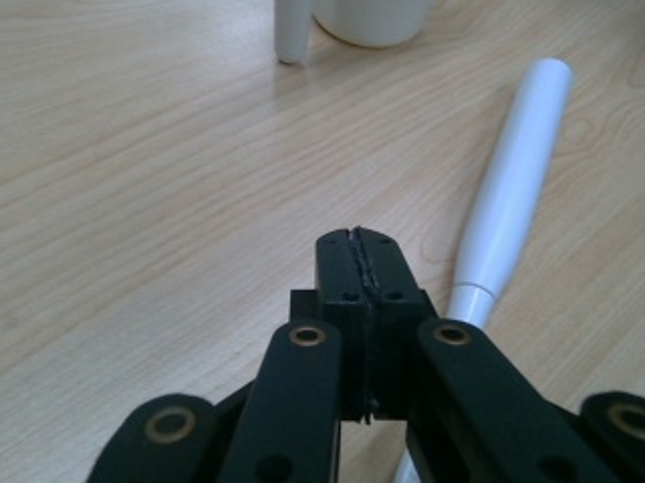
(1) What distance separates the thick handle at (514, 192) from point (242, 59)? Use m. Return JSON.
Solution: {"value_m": 0.153}
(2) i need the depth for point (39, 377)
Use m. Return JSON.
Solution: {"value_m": 0.139}
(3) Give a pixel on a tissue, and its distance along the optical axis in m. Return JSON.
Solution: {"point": null, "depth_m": null}
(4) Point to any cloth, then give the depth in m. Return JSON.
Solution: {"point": null, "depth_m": null}
